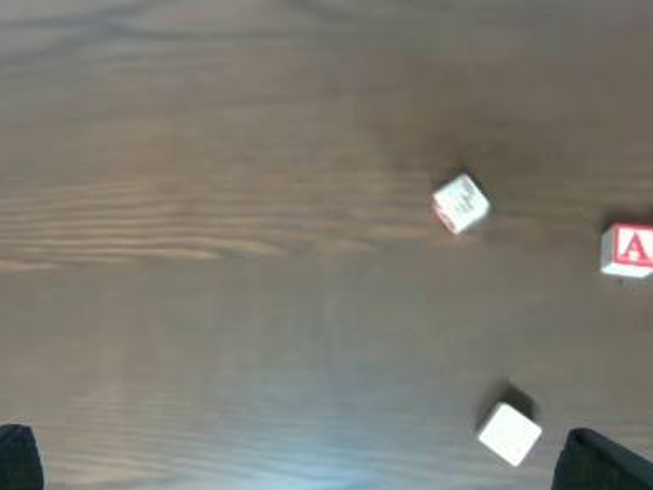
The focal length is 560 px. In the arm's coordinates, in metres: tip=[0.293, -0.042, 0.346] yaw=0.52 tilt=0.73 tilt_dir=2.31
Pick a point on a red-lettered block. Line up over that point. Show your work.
Red-lettered block: at (631, 241)
Going straight down, the gripper lands at: (377, 414)
Error right in the picture: about 0.184 m
Error up in the picture: about 0.122 m
Picture right, in the arm's axes = (cos(yaw), sin(yaw)) = (cos(0.52), sin(0.52)) = (0.868, 0.497)
Picture up, in the arm's axes = (-sin(yaw), cos(yaw)) = (-0.497, 0.868)
Move = error right * picture right + error up * picture up = 0.184 * (0.868, 0.497) + 0.122 * (-0.497, 0.868) = (0.099, 0.197) m
Target = tip + move = (0.293, -0.042) + (0.099, 0.197) = (0.392, 0.155) m
Distance to move = sqrt(0.099^2 + 0.197^2) = 0.220 m
Lined up before the move (within 0.02 m)? 0.220 >= 0.02, so no
